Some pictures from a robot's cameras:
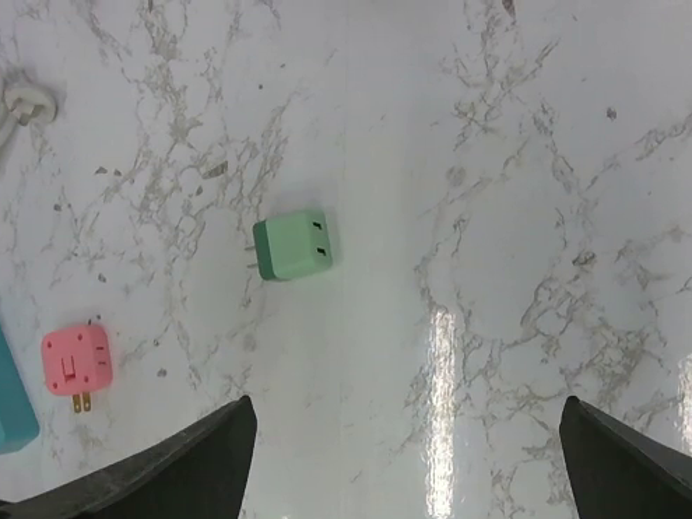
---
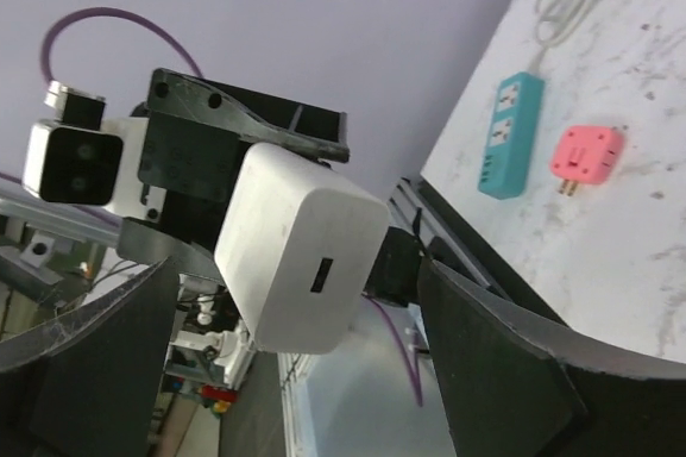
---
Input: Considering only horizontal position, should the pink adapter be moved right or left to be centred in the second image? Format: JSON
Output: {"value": "left"}
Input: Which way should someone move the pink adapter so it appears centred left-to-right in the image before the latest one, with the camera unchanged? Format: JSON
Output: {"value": "right"}
